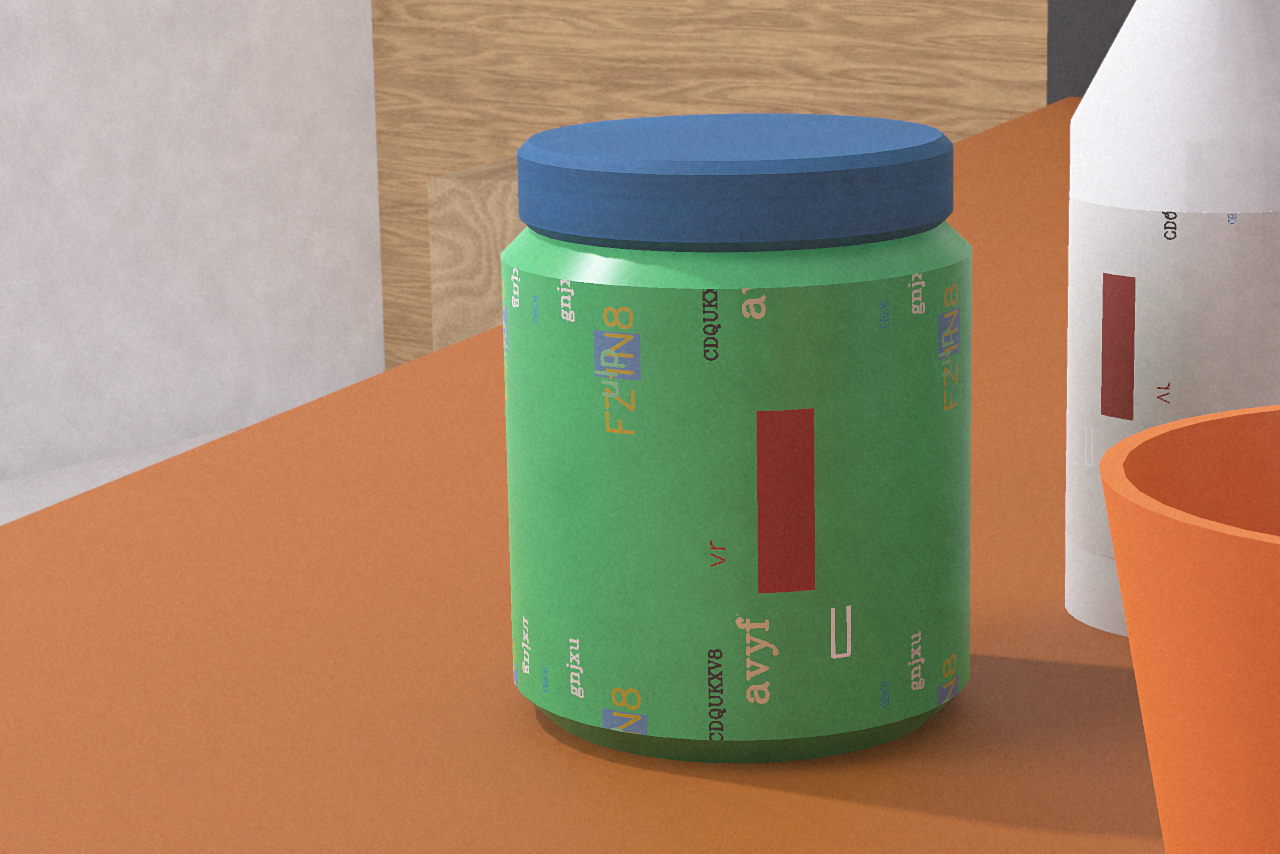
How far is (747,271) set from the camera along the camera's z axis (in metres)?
0.472

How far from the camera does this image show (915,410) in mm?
486

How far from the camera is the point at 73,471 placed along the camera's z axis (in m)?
4.294

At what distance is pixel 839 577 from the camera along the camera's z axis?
0.483 m

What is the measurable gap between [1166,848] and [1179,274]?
0.621 ft

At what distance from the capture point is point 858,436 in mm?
480

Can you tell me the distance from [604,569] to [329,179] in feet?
13.833

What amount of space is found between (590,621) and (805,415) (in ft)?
0.170

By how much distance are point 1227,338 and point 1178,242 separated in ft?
0.066

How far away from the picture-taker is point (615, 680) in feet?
1.610

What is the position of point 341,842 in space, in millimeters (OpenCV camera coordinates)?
(-47, 65, 459)

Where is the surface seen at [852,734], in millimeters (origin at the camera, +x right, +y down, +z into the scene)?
(36, 52, 491)

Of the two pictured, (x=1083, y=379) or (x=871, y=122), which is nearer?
(x=871, y=122)

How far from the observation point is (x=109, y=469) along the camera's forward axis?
4303 millimetres

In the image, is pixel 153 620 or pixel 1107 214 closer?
pixel 1107 214

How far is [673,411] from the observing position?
0.476m

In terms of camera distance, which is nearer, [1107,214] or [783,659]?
[783,659]
